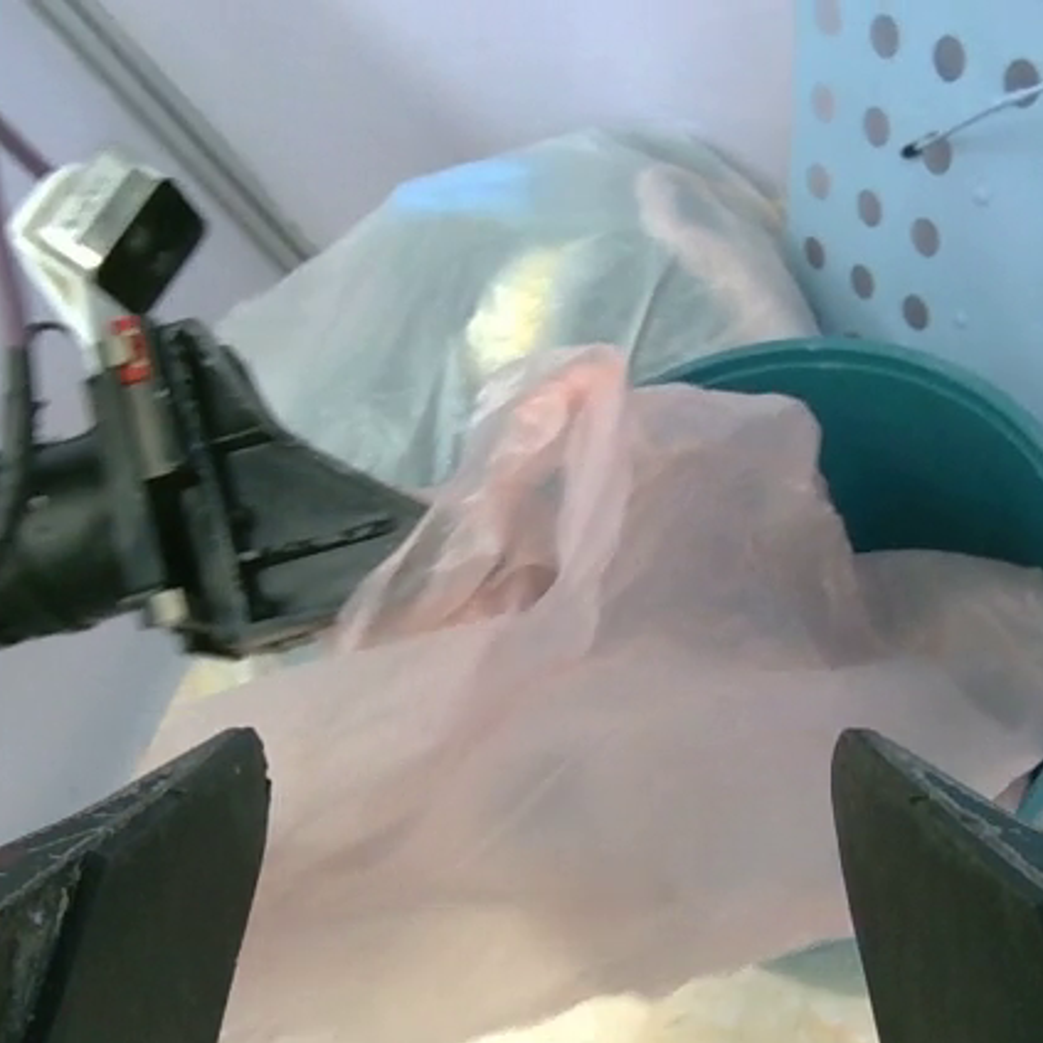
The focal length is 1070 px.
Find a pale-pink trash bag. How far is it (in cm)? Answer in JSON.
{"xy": [506, 851], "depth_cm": 23.0}
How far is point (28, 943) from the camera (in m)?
0.081
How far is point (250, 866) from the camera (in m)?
0.136
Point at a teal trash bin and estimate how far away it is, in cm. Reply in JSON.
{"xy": [948, 479], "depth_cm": 44.2}
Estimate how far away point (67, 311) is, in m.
0.318
